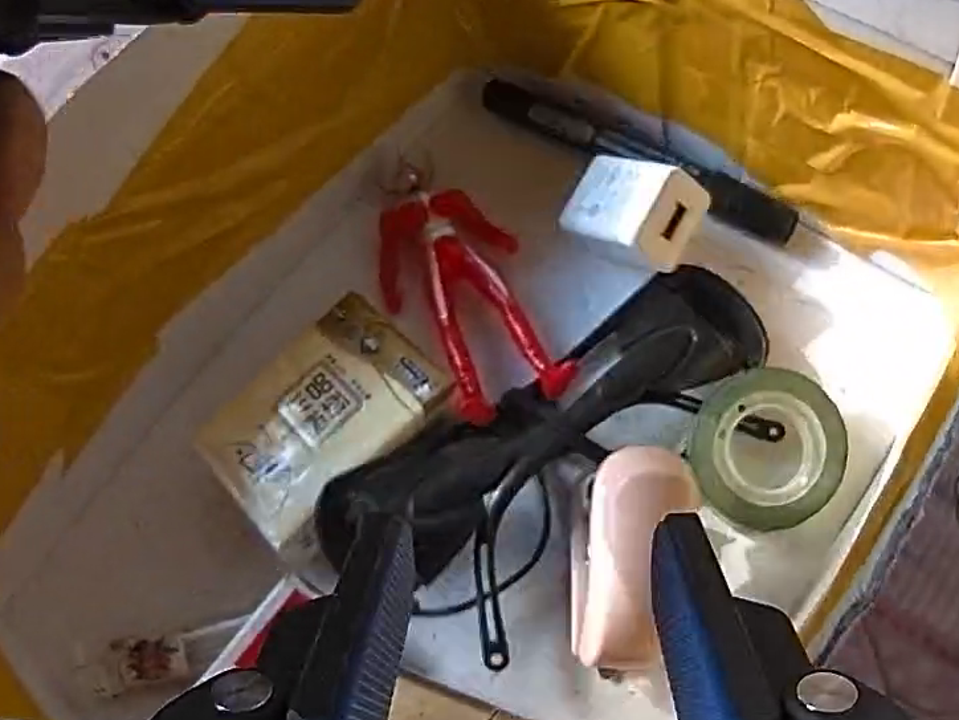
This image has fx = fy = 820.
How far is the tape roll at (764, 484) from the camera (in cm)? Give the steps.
Actual size ≈ 4.7 cm
Opposite edges: (734, 378), (804, 520)
Size in the image = √((804 − 734)² + (520 − 378)²) = 158 px
Distance from the camera = focal length × actual size / size in the image = 820 × 4.7 / 158 = 24.4 cm
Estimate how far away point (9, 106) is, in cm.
9.6
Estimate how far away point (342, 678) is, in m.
0.08
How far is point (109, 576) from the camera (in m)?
0.25
